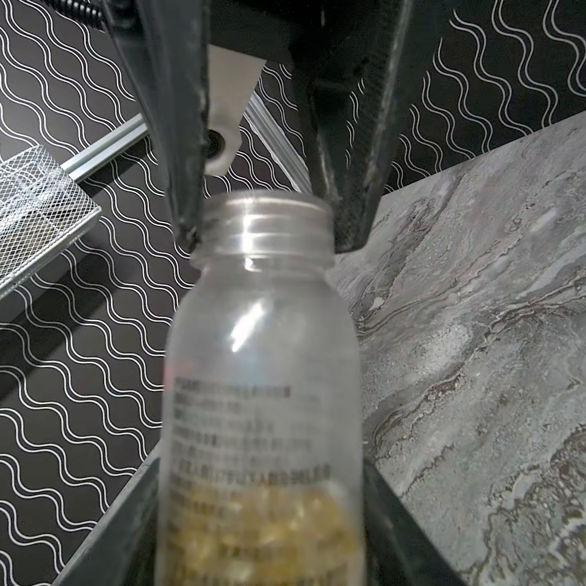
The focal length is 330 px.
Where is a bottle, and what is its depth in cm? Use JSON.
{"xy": [260, 472], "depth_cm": 6.2}
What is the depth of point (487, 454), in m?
0.209
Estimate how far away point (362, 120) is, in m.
0.085
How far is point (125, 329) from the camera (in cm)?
57.8
